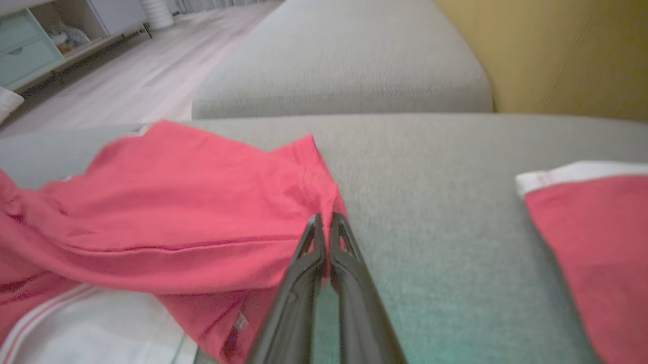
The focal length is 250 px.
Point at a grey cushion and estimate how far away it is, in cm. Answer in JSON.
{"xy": [338, 56], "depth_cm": 43.8}
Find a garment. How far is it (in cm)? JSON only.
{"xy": [174, 224], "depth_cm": 14.0}
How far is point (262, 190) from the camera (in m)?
0.160
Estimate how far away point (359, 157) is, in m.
0.212
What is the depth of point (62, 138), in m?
0.325
